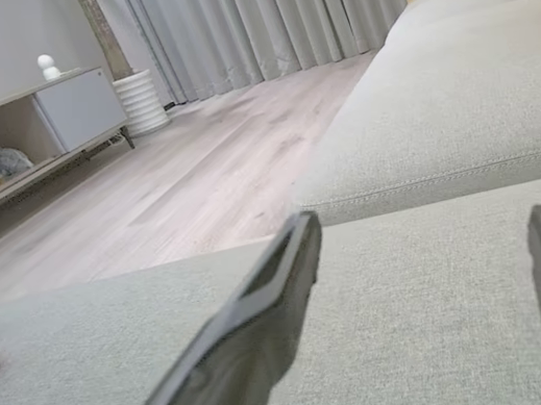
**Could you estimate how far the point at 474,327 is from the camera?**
10.2 in

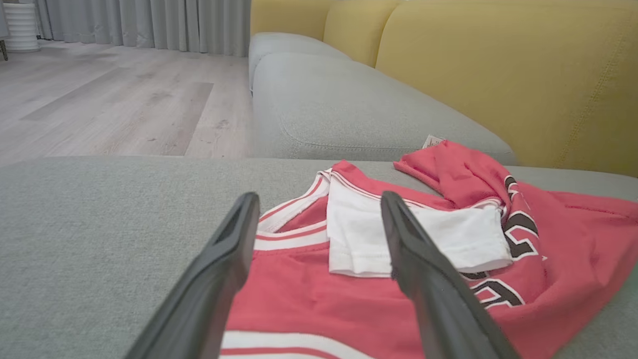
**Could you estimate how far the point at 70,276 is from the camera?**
7.7 in

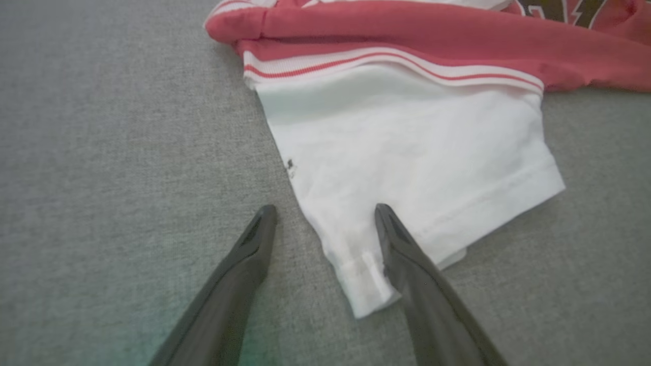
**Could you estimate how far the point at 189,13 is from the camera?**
5.1 in

